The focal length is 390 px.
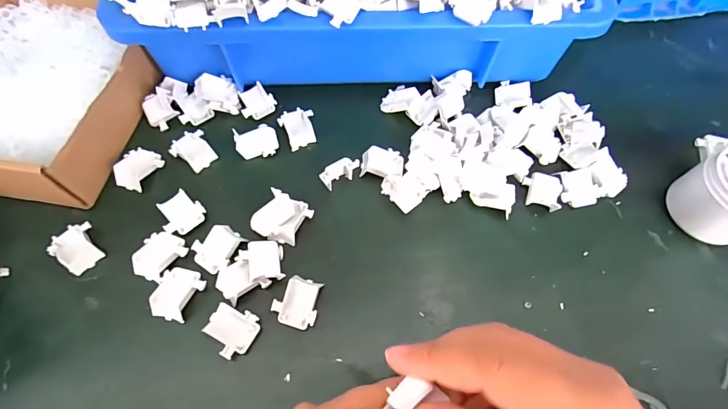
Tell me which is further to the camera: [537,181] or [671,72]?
[671,72]

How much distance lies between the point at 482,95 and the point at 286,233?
216 millimetres

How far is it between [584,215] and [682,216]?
70 millimetres

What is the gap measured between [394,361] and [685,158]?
304mm

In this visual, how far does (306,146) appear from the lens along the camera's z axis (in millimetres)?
328

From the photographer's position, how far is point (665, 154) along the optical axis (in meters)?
0.33

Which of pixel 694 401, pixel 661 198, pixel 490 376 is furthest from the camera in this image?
pixel 661 198

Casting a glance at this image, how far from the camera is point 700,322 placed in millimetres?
267

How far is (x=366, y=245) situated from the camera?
289 millimetres

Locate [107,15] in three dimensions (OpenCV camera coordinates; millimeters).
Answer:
(-181, -133, 278)

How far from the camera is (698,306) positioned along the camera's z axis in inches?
10.72

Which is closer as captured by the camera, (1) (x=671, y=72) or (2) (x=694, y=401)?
(2) (x=694, y=401)

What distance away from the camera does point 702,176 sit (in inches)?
10.84

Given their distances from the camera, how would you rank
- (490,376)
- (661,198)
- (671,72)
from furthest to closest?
(671,72)
(661,198)
(490,376)

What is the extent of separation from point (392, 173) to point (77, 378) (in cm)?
25.0

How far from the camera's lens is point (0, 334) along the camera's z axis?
25.5cm

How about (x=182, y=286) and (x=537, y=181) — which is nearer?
(x=182, y=286)

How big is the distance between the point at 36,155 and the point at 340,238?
0.714 ft

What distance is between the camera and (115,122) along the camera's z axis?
307 millimetres

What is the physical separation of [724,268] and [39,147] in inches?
19.56

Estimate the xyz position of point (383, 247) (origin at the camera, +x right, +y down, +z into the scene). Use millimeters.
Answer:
(15, 32, 290)

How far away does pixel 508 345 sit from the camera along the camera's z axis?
0.557 feet

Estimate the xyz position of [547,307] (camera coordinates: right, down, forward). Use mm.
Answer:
(127, 71, 272)
